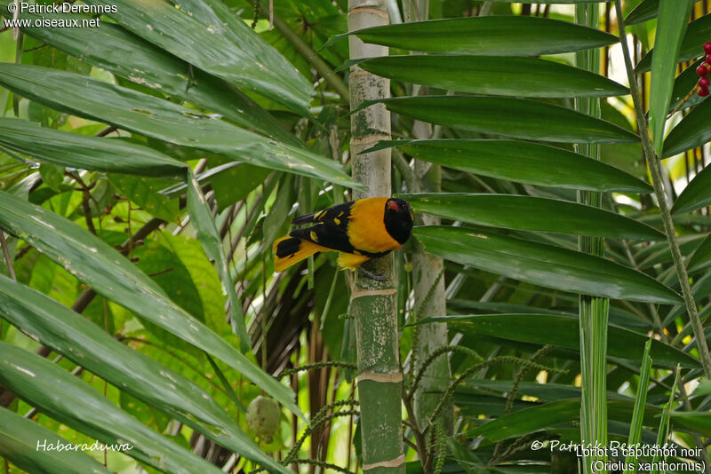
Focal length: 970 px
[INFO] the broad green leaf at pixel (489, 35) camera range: 1134 mm
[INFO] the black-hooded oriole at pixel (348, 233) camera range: 1282 mm
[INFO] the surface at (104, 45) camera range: 952 mm
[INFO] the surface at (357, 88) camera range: 1188 mm
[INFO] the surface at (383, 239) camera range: 1271 mm
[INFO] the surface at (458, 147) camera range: 1167 mm
